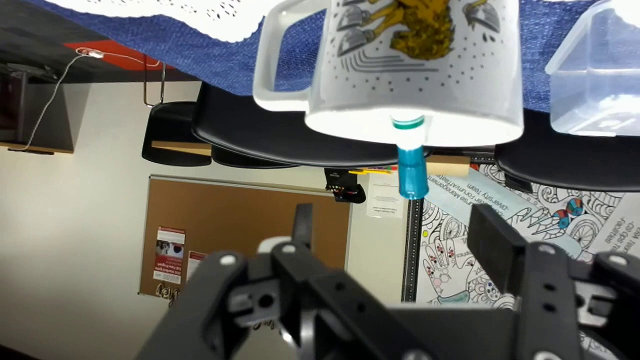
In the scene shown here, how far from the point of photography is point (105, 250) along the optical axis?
3052 millimetres

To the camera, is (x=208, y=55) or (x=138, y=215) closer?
(x=208, y=55)

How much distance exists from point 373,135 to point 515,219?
2.233m

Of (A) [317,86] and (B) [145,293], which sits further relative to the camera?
(B) [145,293]

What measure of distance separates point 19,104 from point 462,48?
13.102 feet

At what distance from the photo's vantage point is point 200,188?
2.830m

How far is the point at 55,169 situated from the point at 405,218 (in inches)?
119.97

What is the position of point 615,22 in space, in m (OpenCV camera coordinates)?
(0.168, -0.091, 0.212)

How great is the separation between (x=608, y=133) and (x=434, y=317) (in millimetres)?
281

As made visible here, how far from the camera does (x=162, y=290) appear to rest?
113.50 inches

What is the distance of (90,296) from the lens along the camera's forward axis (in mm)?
3078

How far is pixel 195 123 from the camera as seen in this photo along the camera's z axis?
26.24 inches

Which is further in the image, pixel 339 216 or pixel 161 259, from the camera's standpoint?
pixel 161 259

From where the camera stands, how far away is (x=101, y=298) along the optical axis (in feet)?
9.991

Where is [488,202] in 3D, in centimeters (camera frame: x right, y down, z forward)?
(98.0, 12.8, 218.0)

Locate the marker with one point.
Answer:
[413, 172]

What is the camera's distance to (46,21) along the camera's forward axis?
6.783 ft

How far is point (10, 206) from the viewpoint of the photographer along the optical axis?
3359 mm

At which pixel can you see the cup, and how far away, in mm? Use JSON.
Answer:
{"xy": [415, 92], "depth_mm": 124}
